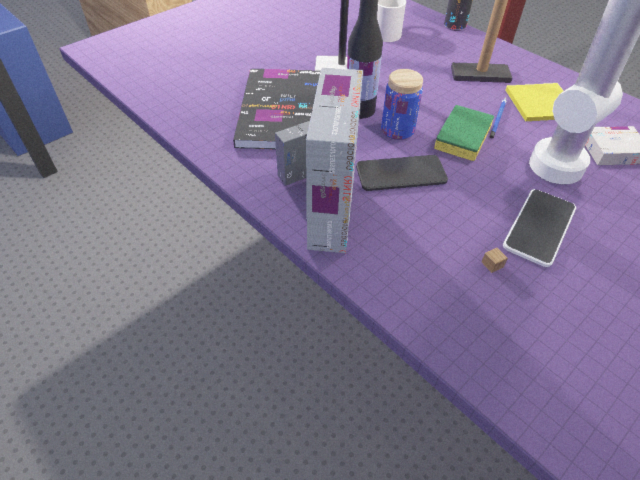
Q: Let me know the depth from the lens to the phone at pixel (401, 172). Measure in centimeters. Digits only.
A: 82.9
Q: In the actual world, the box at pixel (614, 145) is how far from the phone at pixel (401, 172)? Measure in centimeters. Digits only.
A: 37.3
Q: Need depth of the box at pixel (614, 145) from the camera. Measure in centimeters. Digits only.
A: 85.4
